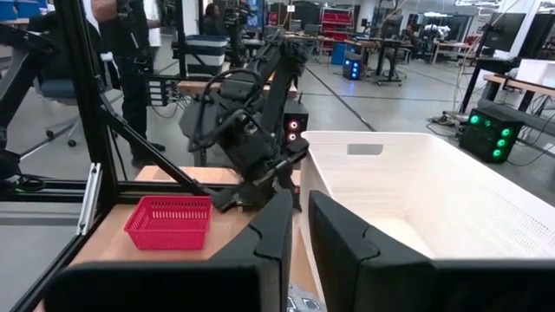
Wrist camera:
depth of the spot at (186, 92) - 71.0 inches
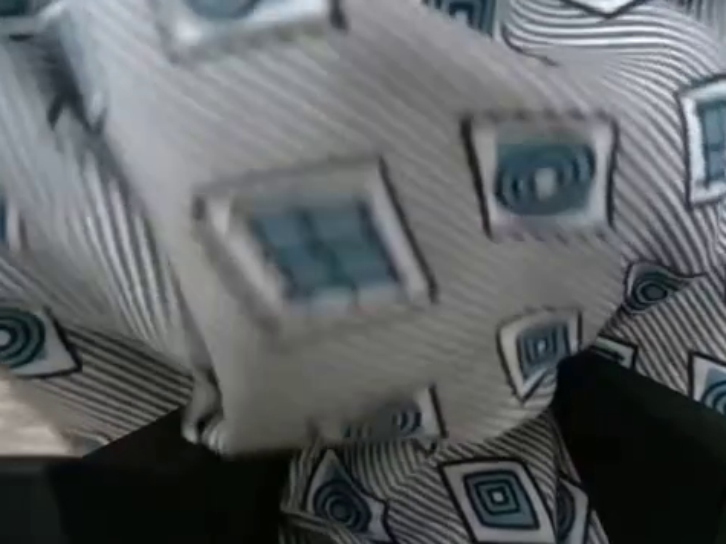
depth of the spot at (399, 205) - 2.5 inches
